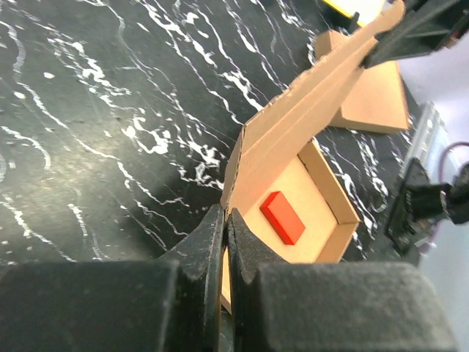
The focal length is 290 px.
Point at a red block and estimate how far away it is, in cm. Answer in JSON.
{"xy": [275, 207], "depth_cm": 31.4}
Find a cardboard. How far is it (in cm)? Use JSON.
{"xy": [375, 105], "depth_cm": 45.2}
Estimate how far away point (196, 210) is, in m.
0.277
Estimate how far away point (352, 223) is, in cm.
38.2
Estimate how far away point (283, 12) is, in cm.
40.5
